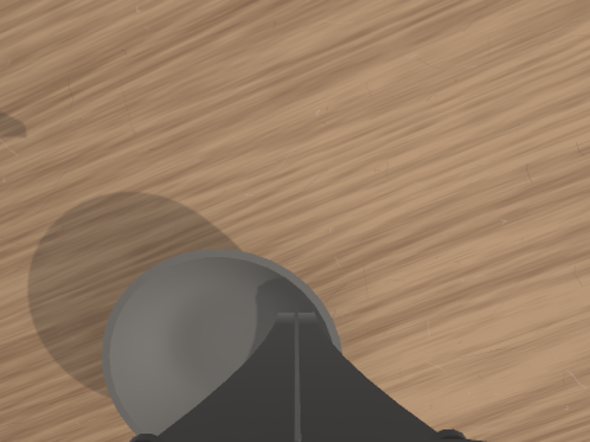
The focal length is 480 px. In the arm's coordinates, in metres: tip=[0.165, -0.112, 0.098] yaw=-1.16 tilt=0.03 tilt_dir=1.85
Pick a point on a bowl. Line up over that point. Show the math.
Bowl: pixel (196, 331)
Spot straight below the gripper: (300, 260)
Error right in the image ~ -0.043 m
Error up in the image ~ -0.029 m
Image right, in the arm's axes = (cos(yaw), sin(yaw)) = (cos(-1.16), sin(-1.16)) = (0.399, -0.917)
Image up, in the arm's axes = (-sin(yaw), cos(yaw)) = (0.917, 0.399)
Move = error right * image right + error up * image up = -0.043 * (0.399, -0.917) + (-0.029) * (0.917, 0.399) = (-0.044, 0.028) m
Goal = tip + move = (0.165, -0.112) + (-0.044, 0.028) = (0.121, -0.084) m
Length of the move = sqrt((-0.044)**2 + 0.028**2) = 0.052 m
Already lined up (within 0.02 m)? 0.052 >= 0.02, so no
